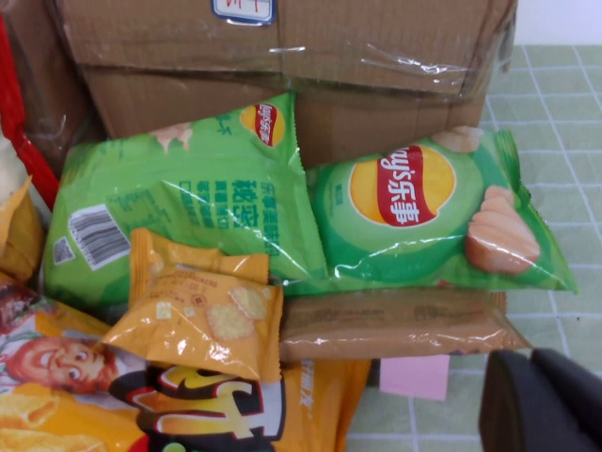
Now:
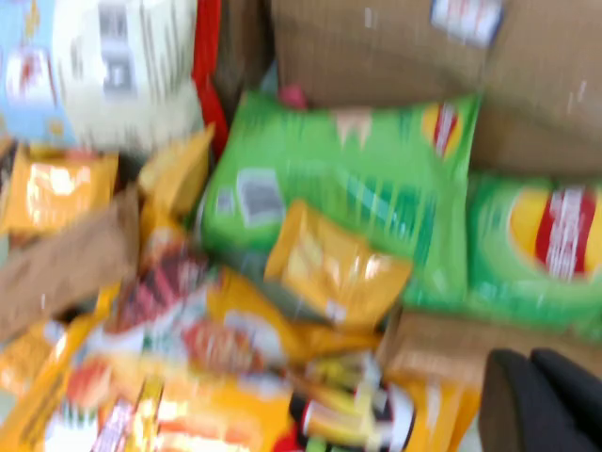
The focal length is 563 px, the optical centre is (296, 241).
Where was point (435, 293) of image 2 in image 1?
[299, 277]
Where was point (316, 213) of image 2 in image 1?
[163, 238]
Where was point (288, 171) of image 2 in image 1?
[118, 199]
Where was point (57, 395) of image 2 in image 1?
out of view
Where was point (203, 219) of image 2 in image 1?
[45, 279]
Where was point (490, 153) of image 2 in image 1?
[325, 148]
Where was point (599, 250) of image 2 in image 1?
[436, 195]
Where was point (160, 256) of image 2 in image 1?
out of view
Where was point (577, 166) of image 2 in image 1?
[402, 136]
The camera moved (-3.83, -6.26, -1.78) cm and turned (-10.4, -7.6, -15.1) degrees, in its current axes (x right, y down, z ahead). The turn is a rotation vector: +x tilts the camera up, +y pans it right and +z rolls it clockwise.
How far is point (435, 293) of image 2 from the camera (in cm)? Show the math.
Same point in image 1: (299, 277)
Lens distortion: small
Corrected for the turn = (299, 277) rotated by (10.4, 7.6, 15.1) degrees = (378, 185)
Parallax in y = 185 − 293 = -108 px
Pixels from centre = 185 − 241 = -56 px
Depth = (focal length × move down − pixels from centre × move ahead) ÷ parallax = (563 × (-6.26) − (-56) × (-1.78)) ÷ (-108) = (-3524.38 − 99.68) ÷ (-108) = -3624.06 ÷ (-108) = 33.6 cm
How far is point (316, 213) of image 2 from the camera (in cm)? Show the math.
Same point in image 1: (163, 238)
Lens distortion: small
Corrected for the turn = (163, 238) rotated by (10.4, 7.6, 15.1) degrees = (256, 112)
Parallax in y = 112 − 213 = -101 px
Pixels from centre = 112 − 241 = -129 px
Depth = (focal length × move down − pixels from centre × move ahead) ÷ parallax = (563 × (-6.26) − (-129) × (-1.78)) ÷ (-101) = (-3524.38 − 229.62) ÷ (-101) = -3754 ÷ (-101) = 37.2 cm
